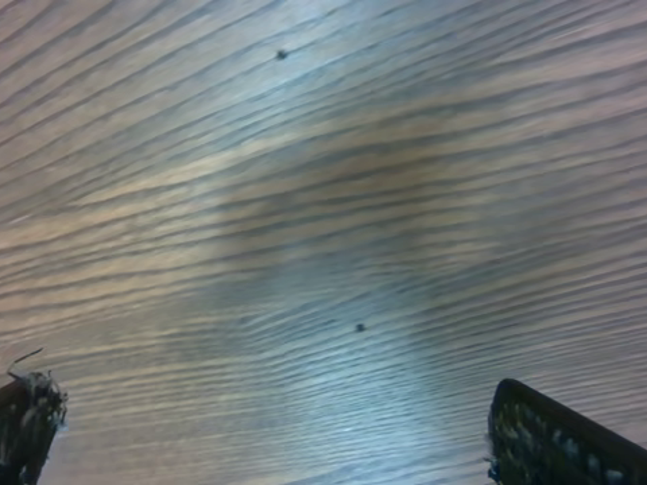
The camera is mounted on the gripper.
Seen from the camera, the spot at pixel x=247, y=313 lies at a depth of 20 cm.
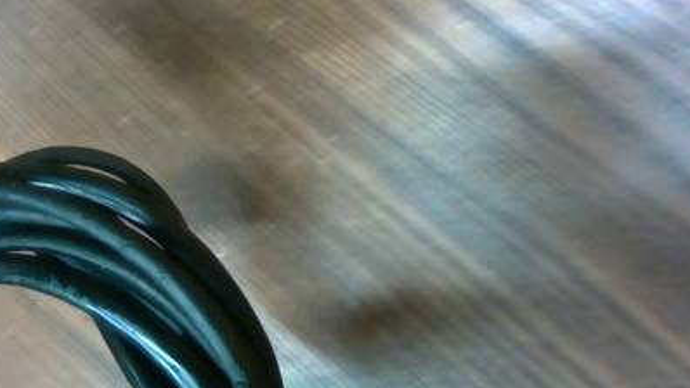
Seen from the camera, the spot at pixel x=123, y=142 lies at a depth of 18 cm.
